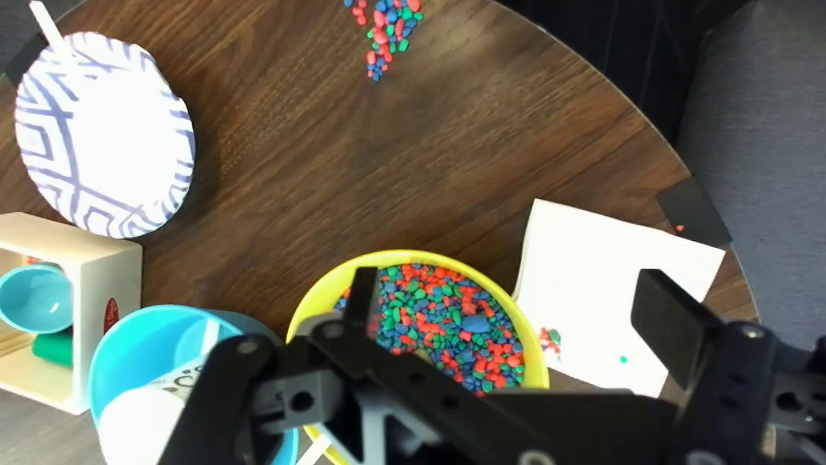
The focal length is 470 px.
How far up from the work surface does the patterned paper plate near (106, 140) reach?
About 3.9 centimeters
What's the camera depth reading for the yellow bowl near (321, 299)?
About 32.0 centimeters
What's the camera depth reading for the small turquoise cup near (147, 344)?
About 38.9 centimeters
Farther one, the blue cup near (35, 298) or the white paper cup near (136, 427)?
The blue cup
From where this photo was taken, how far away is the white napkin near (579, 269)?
About 32.8 centimeters
